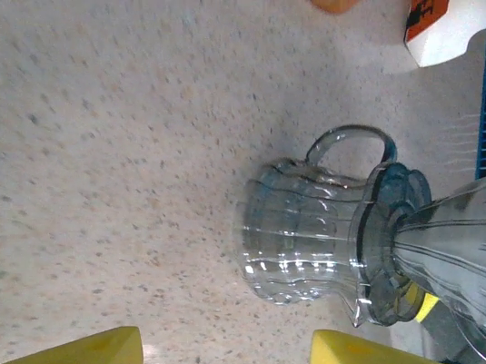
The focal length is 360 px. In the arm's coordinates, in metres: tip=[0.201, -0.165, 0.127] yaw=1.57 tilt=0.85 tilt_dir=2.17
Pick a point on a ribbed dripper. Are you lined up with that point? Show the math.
Ribbed dripper: at (461, 246)
Where the gripper would land if lowered vertically: (68, 278)
Offset right in the image ≈ 0.111 m
Offset up in the image ≈ 0.020 m
Image right, in the arm's axes = (cos(yaw), sin(yaw)) = (cos(1.57), sin(1.57)) = (0.001, 1.000)
Image up, in the arm's axes = (-sin(yaw), cos(yaw)) = (-1.000, 0.001)
Move = offset right · image right + offset up · image up = 0.111 · (0.001, 1.000) + 0.020 · (-1.000, 0.001) = (-0.020, 0.111) m
Target = tip + move = (0.201, -0.165) + (-0.020, 0.111) = (0.181, -0.054) m
Distance to move = √((-0.020)² + 0.111²) = 0.113 m
Lined up (within 0.02 m)? 0.113 ≥ 0.02, so no
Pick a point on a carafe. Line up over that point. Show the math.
Carafe: at (312, 236)
Where the gripper would land if lowered vertically: (68, 278)
Offset right in the image ≈ 0.116 m
Offset up in the image ≈ 0.020 m
Image right, in the arm's axes = (cos(yaw), sin(yaw)) = (cos(1.57), sin(1.57)) = (0.001, 1.000)
Image up, in the arm's axes = (-sin(yaw), cos(yaw)) = (-1.000, 0.001)
Move = offset right · image right + offset up · image up = 0.116 · (0.001, 1.000) + 0.020 · (-1.000, 0.001) = (-0.020, 0.116) m
Target = tip + move = (0.201, -0.165) + (-0.020, 0.116) = (0.181, -0.049) m
Distance to move = √((-0.020)² + 0.116²) = 0.118 m
Already lined up (within 0.02 m)? 0.118 ≥ 0.02, so no
